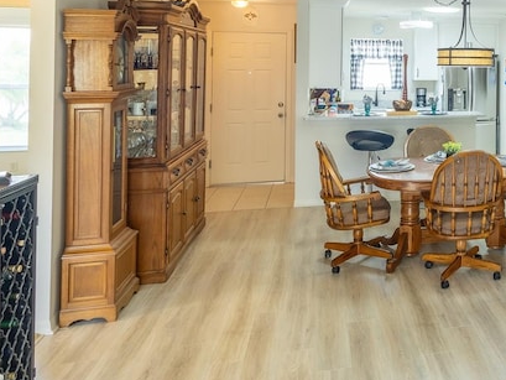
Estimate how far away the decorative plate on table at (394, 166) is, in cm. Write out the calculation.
Edge pixels: (369, 165), (415, 166)
Actual size ≈ 38.7 cm
Size in pixels = √((415 − 369)² + (166 − 165)²) = 46 px
Focal length ≈ 550 px
Depth = focal length × actual size / size in pixels = 550 × 38.7 / 46 = 462.7 cm
